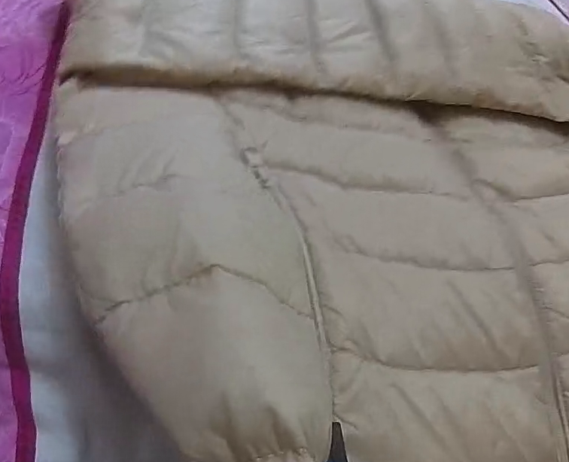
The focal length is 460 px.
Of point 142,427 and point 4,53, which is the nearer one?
point 142,427

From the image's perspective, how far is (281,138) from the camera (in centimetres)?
22.5

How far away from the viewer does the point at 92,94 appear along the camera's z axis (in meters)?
0.206

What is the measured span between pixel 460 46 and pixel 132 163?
24.0cm

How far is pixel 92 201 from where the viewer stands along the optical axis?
6.07 inches

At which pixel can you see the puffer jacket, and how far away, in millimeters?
[413,256], 199 millimeters

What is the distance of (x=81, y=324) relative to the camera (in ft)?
0.563

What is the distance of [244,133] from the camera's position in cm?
22.0

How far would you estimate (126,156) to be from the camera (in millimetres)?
171

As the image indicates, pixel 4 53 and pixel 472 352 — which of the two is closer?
pixel 472 352

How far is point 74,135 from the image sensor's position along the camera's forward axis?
18.6cm

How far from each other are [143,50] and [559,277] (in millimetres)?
239

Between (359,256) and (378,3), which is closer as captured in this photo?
(359,256)

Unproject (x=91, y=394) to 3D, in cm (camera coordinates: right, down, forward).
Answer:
(-7.8, 6.2, 16.5)

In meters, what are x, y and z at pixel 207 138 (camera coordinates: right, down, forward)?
(-0.032, -0.040, 0.193)

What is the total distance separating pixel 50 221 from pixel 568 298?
25.2cm

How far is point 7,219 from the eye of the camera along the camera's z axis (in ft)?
0.603

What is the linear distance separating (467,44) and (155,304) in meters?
0.285
